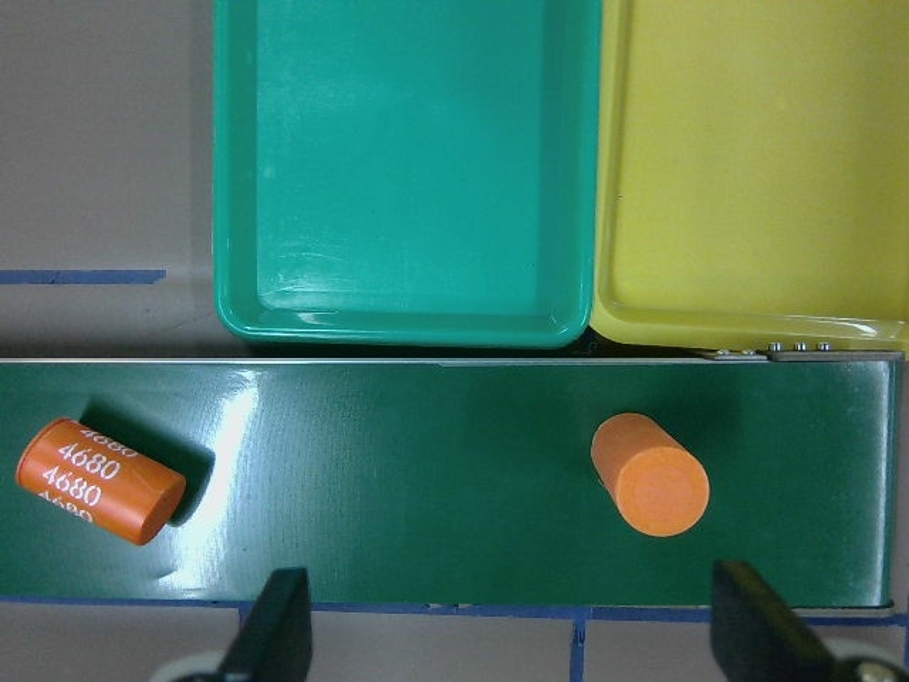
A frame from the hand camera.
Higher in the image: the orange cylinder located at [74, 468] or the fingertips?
the orange cylinder located at [74, 468]
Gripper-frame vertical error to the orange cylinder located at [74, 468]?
down: 1.6in
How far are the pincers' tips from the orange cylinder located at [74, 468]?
about 12.7in
